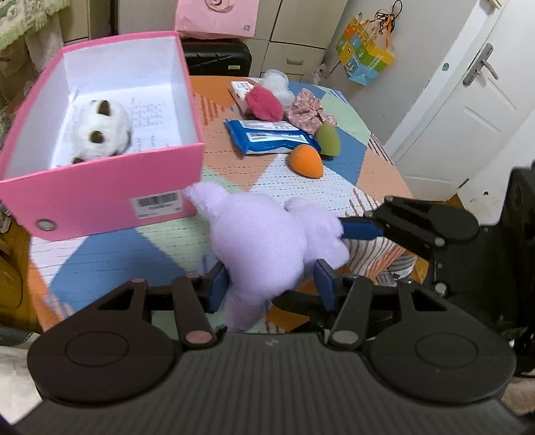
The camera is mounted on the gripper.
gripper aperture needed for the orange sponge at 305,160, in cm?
About 5 cm.
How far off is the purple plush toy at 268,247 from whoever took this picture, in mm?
About 149 mm.
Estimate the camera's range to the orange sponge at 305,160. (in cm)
About 33 cm.
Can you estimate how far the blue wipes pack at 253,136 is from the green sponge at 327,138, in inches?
About 5 in.
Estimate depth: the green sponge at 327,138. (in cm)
About 36 cm.
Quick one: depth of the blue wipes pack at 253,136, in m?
About 0.33 m.
